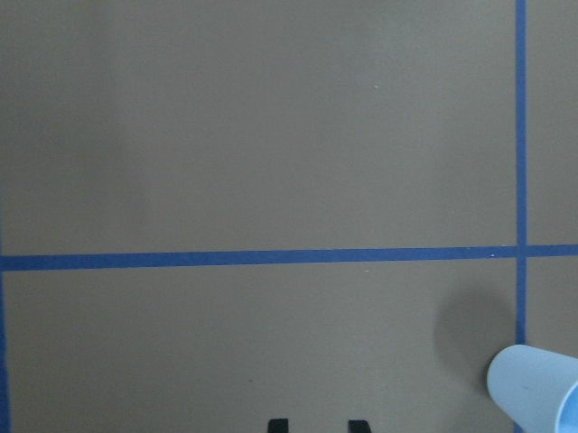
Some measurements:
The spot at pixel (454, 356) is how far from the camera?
About 349 millimetres

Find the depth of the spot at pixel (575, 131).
About 365 millimetres

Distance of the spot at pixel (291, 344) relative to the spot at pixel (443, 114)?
About 221 millimetres

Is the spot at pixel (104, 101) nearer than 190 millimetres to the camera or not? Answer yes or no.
No

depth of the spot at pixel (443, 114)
About 340 millimetres

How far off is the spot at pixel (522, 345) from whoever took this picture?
About 358 millimetres

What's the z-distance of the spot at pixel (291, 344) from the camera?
About 322 millimetres

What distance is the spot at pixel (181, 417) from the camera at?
About 308 millimetres

